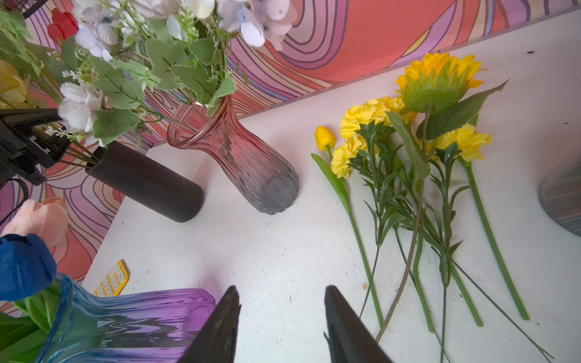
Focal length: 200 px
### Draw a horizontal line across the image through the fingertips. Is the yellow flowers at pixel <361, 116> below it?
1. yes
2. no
2. no

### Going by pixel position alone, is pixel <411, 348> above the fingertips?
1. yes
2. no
2. no

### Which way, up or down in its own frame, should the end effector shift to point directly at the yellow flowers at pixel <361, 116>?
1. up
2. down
1. up

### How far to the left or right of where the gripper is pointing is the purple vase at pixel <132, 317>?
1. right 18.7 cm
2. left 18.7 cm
2. left 18.7 cm

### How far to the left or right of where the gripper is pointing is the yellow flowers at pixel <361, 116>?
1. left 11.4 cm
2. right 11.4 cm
2. right 11.4 cm

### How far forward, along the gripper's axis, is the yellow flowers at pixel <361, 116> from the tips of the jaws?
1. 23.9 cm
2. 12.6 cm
1. 23.9 cm

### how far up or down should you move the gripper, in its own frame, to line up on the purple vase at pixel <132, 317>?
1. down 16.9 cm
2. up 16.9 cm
1. down 16.9 cm

